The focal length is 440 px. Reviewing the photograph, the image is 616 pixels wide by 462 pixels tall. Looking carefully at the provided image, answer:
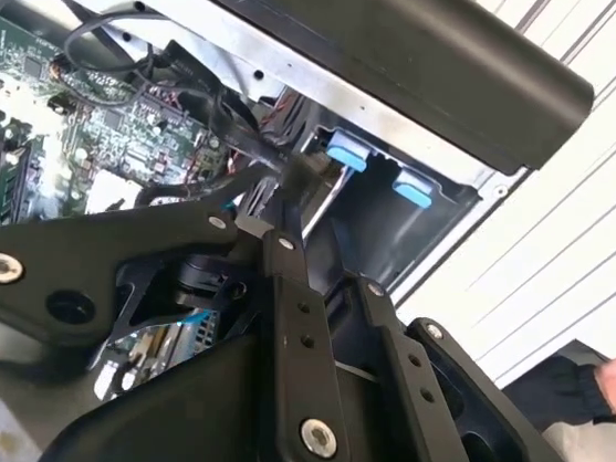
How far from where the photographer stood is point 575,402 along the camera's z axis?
0.636 metres

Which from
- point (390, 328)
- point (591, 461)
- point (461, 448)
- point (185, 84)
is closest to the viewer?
point (461, 448)

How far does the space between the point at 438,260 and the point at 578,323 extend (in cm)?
32.0

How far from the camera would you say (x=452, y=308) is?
42.2 centimetres

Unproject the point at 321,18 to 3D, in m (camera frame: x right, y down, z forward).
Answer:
(0.004, -0.065, 0.136)

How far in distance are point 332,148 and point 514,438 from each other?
0.113 m

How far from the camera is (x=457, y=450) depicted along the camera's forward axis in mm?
76

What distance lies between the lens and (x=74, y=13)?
0.934ft

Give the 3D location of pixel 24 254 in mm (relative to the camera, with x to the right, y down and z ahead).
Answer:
(-47, 4, 70)

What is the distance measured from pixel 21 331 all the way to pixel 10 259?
0.014 meters

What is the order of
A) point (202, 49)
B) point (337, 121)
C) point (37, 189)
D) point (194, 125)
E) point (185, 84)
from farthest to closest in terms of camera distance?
point (37, 189), point (194, 125), point (185, 84), point (202, 49), point (337, 121)

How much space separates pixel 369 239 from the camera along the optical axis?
0.256 meters

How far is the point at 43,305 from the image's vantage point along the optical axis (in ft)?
0.210

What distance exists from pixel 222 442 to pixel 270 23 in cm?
12.1

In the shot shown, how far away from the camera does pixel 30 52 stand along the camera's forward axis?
29.2 centimetres

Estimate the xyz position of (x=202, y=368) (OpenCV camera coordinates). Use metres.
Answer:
(-0.018, 0.024, 0.076)

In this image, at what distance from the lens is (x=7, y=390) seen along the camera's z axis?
2.39 inches

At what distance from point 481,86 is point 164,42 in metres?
0.147

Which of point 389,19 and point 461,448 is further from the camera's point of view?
point 389,19

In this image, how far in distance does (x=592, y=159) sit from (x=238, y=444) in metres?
0.353

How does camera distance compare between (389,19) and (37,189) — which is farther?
(37,189)

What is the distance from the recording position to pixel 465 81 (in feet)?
0.477

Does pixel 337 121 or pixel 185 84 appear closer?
pixel 337 121
